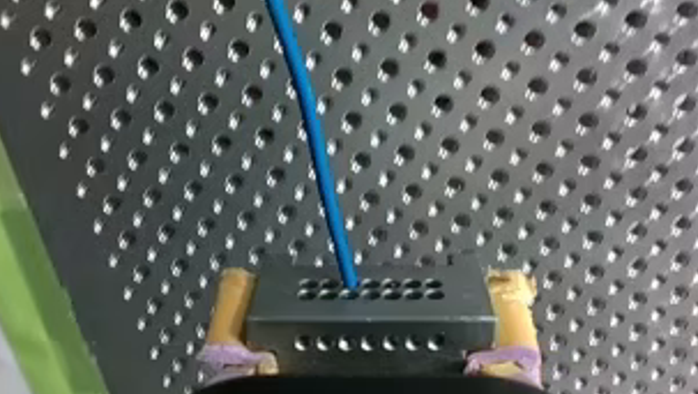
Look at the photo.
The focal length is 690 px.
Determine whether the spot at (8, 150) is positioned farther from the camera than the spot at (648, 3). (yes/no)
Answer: Yes
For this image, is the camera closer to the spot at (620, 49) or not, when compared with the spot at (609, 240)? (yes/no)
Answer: Yes
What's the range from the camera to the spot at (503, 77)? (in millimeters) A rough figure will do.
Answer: Estimated at 291 mm.
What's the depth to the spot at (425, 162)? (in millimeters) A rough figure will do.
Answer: It's about 312 mm away.
